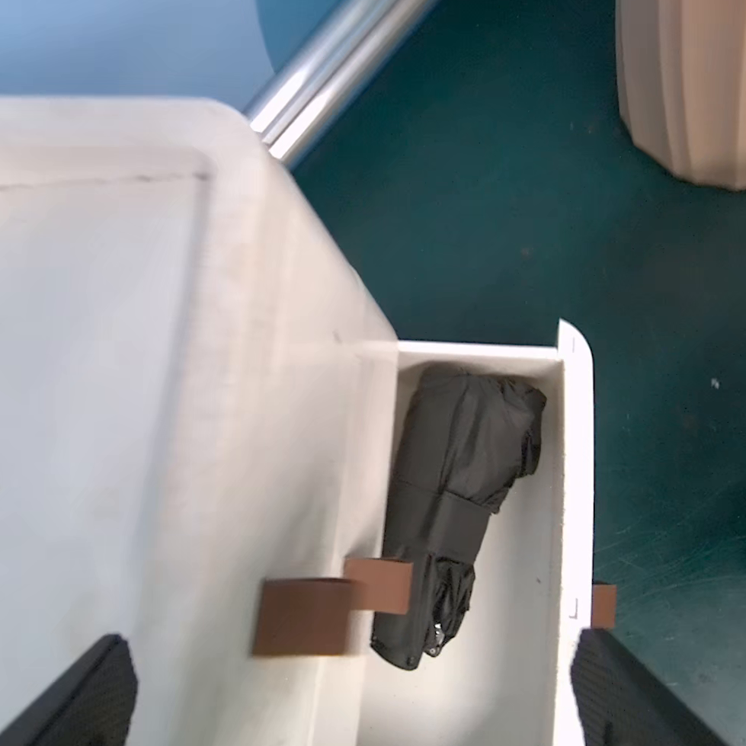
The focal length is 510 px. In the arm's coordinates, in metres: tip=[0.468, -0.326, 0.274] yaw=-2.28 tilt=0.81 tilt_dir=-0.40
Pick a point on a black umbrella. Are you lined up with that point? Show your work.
Black umbrella: pixel (472, 426)
Spot straight below the gripper: (469, 544)
Gap right in the image ≈ 0.008 m
Gap up in the image ≈ 0.058 m
Image right, in the arm's axes = (cos(yaw), sin(yaw)) = (cos(-2.28), sin(-2.28)) = (-0.651, -0.759)
Image up, in the arm's axes = (-sin(yaw), cos(yaw)) = (0.759, -0.651)
Move = gap right × image right + gap up × image up = 0.008 × (-0.651, -0.759) + 0.058 × (0.759, -0.651) = (0.039, -0.044) m
New position = tip + move = (0.468, -0.326) + (0.039, -0.044) = (0.507, -0.370) m
Length of the move = √(0.039² + (-0.044)²) = 0.059 m
Lined up (within 0.02 m)? 0.059 ≥ 0.02, so no
